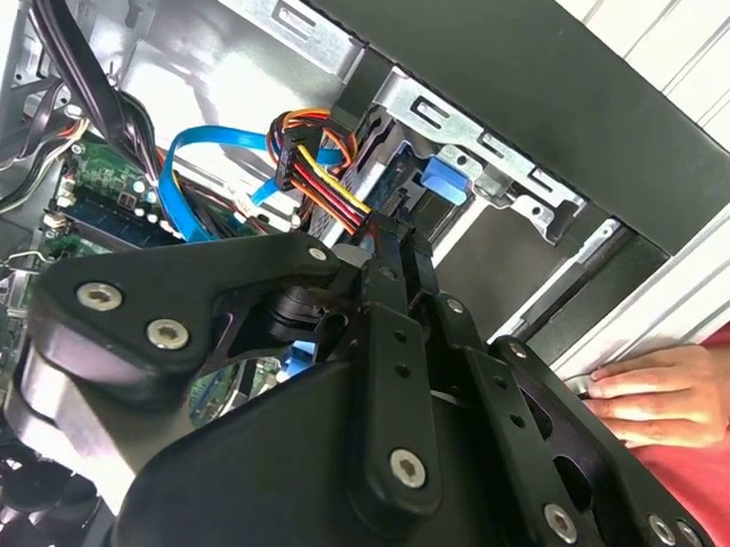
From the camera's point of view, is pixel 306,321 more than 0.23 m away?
No.
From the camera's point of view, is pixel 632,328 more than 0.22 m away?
Yes.
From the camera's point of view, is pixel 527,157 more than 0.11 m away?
Yes.
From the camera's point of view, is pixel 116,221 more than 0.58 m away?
No.
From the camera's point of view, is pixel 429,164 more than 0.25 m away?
No.
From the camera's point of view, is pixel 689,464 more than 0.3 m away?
Yes.
